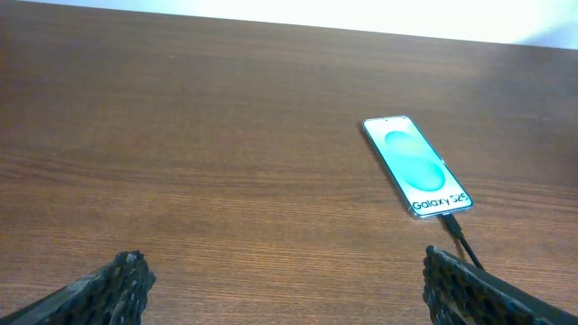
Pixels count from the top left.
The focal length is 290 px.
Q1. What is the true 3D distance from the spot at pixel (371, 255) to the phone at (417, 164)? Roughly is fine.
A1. 13 cm

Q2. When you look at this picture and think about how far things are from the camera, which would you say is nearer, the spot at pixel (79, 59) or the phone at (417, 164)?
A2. the phone at (417, 164)

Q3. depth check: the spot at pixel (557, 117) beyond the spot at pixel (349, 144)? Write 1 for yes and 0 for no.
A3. 1

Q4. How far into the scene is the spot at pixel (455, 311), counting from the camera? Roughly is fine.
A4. 8 cm

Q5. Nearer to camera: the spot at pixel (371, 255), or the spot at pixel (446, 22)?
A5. the spot at pixel (371, 255)

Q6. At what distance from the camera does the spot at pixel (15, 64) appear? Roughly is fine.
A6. 42 cm

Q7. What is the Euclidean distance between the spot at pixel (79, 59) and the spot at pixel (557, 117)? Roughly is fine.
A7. 73 cm

